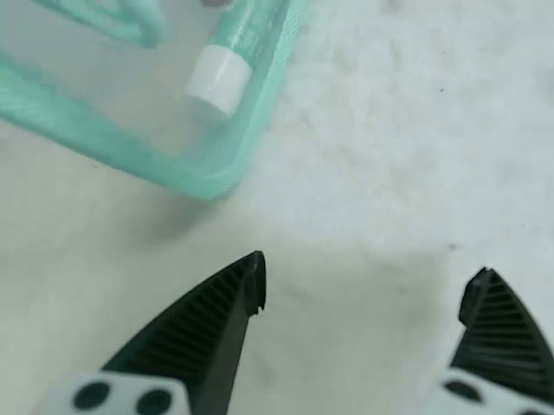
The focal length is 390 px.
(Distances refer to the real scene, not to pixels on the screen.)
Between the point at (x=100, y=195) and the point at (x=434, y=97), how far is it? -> 147 mm
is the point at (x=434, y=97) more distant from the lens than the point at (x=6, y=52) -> No
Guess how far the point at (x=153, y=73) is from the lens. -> 181 mm
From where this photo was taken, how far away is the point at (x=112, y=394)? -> 72 mm
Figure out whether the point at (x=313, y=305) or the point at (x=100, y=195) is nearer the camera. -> The point at (x=313, y=305)
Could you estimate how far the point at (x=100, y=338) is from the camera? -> 158 mm
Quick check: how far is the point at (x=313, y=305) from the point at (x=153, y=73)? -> 127 mm
